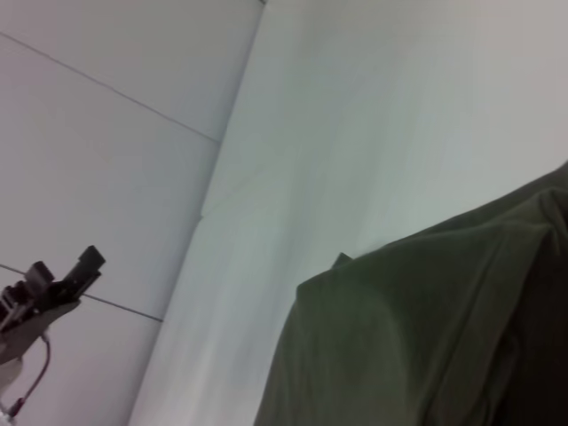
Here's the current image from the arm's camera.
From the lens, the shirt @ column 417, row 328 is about 13.2 inches away.
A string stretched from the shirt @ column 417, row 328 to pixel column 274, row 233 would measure 13.4 inches.
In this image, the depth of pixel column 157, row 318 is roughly 38.2 inches.
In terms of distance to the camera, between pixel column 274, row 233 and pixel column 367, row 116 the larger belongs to pixel column 274, row 233.
